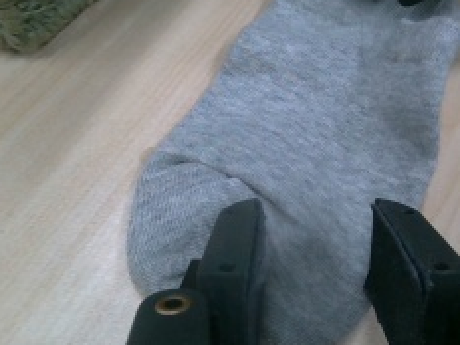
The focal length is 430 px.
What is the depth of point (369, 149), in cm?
13.5
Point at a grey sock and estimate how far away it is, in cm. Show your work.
Pixel: (306, 133)
Edges: (205, 96), (419, 204)
Span in pixels = sqrt((419 - 205)^2 + (204 - 96)^2) = 240 px
Actual span: about 7.4 cm
Depth = focal length * actual span / span in pixels = 430 * 7.4 / 240 = 13.3 cm
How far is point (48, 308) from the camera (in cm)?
10.0
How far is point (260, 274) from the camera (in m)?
0.09
